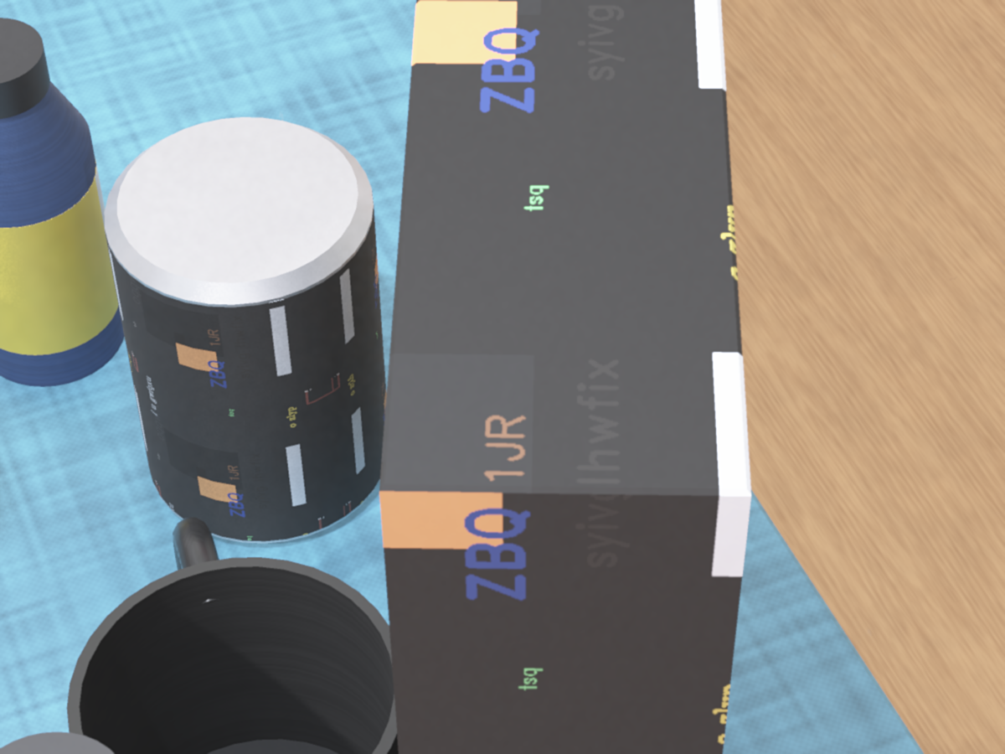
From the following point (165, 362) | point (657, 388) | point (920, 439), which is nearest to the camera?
point (657, 388)

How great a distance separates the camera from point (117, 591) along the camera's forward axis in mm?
690

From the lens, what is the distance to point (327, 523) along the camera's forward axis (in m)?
0.70

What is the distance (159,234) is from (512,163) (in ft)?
0.77

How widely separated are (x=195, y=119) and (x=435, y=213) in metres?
0.44

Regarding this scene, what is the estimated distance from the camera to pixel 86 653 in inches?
22.63

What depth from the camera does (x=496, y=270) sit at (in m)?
0.40

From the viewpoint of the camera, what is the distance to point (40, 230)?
0.70 meters

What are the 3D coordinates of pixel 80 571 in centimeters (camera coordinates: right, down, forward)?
(-12.5, 5.8, 69.5)

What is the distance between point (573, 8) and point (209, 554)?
21.8cm

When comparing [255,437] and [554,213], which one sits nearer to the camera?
[554,213]

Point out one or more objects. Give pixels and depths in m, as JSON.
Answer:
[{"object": "mug", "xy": [237, 662], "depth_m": 0.622}]

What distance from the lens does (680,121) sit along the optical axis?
1.395 ft

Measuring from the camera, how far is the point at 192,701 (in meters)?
0.63

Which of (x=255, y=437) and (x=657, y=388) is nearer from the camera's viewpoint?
(x=657, y=388)

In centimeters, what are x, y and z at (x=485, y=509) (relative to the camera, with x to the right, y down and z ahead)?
(-0.3, 2.1, 37.1)

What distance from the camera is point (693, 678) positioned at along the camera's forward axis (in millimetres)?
404

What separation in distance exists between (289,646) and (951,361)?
1.25m
